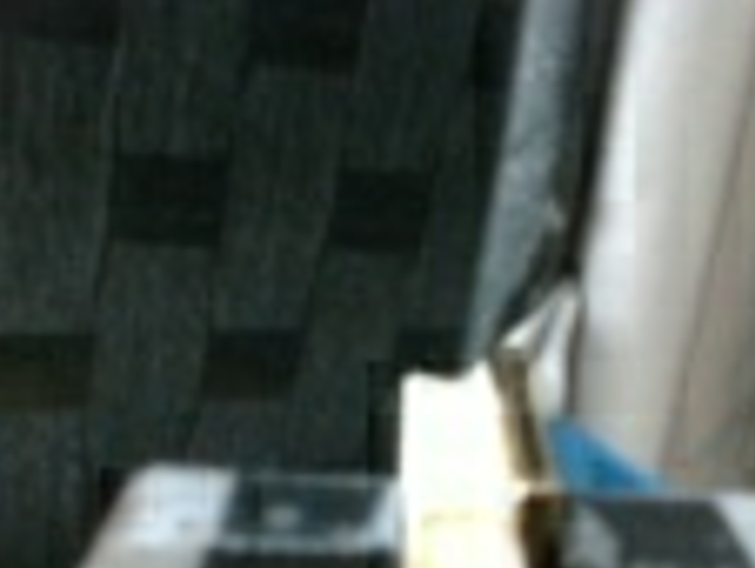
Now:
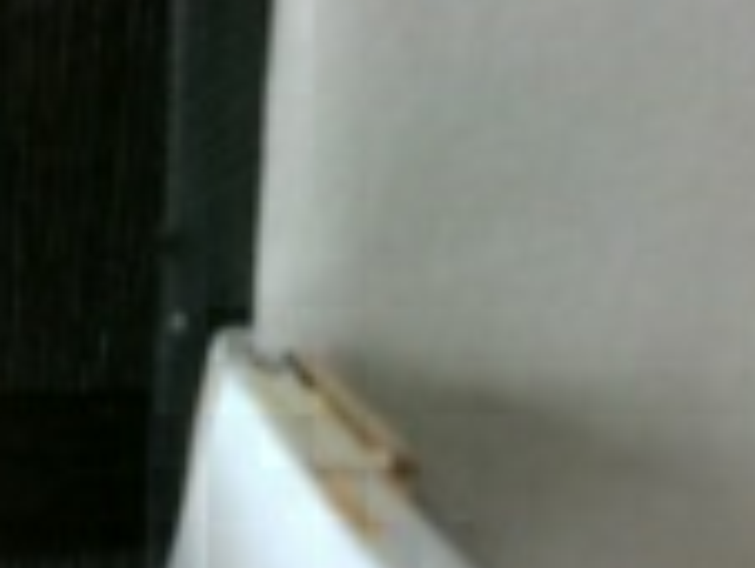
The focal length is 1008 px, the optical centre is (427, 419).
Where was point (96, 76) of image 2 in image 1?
out of view
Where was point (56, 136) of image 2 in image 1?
out of view
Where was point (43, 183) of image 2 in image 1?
out of view
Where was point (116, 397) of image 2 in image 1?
out of view
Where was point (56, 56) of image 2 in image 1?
out of view
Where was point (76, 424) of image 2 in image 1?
out of view
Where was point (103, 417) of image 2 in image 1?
out of view
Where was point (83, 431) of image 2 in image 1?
out of view
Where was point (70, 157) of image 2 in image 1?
out of view
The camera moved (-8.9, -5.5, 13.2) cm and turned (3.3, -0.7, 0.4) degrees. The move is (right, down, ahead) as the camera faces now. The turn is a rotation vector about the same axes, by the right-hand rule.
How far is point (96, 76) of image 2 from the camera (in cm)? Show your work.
Same point in image 1: out of view, so can't triangulate
Estimated depth ≈ 13.3 cm
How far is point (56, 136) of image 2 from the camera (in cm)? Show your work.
Same point in image 1: out of view, so can't triangulate
Estimated depth ≈ 13.4 cm
